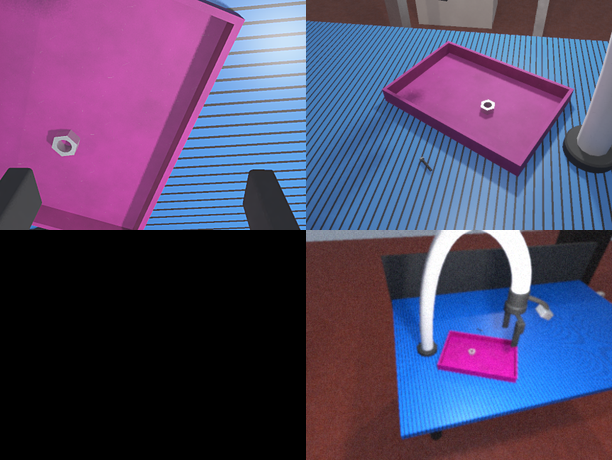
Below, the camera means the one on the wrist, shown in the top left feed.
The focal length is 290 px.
the nut seen at (x=65, y=148) distance from lens ... 34cm
depth to the tray seen at (x=93, y=91) ... 31cm
the surface at (x=71, y=152) behind the surface at (x=222, y=60) (depth) ... 8cm
lens-to-surface at (x=77, y=44) distance ... 29cm
the surface at (x=125, y=35) distance from lens ... 28cm
farther-by the surface at (x=40, y=87) vs the surface at (x=304, y=31) ... 4cm
